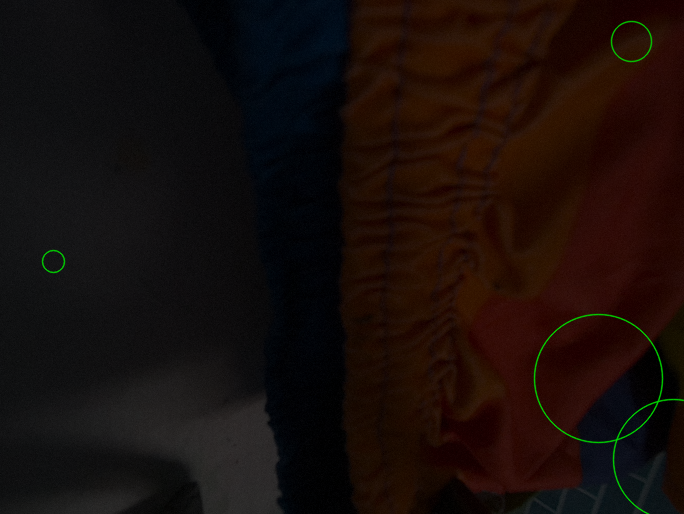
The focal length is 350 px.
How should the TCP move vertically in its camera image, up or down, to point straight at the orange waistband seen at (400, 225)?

up

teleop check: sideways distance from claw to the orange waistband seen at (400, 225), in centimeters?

right: 1.5

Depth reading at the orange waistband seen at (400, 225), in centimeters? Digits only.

6.3

